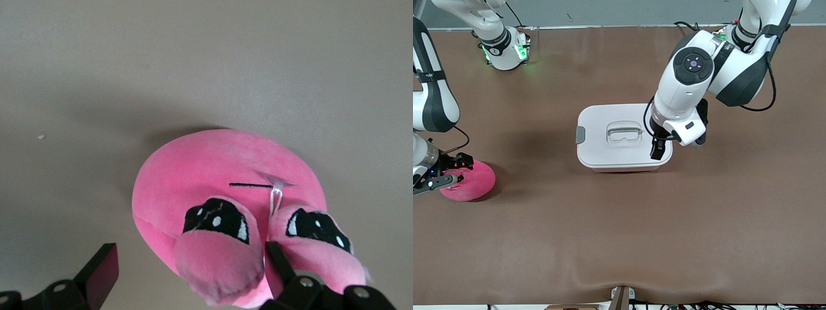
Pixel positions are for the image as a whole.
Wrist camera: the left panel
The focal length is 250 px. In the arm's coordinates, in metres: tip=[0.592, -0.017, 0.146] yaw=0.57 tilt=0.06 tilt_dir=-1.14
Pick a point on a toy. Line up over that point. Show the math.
Toy: at (213, 175)
Going straight down, the gripper lands at: (191, 246)
Offset right in the image ≈ 0.016 m
Offset up in the image ≈ 0.041 m
Image right, in the arm's axes = (cos(yaw), sin(yaw)) = (cos(0.57), sin(0.57)) = (0.842, 0.540)
Image up, in the arm's axes = (-sin(yaw), cos(yaw)) = (-0.540, 0.842)
Move = offset right * image right + offset up * image up = 0.016 * (0.842, 0.540) + 0.041 * (-0.540, 0.842) = (-0.009, 0.043) m
Target = tip + move = (0.592, -0.017) + (-0.009, 0.043) = (0.583, 0.026) m
Length of the move = sqrt((-0.009)^2 + 0.043^2) = 0.044 m
Lined up already (within 0.02 m)? 0.044 >= 0.02, so no
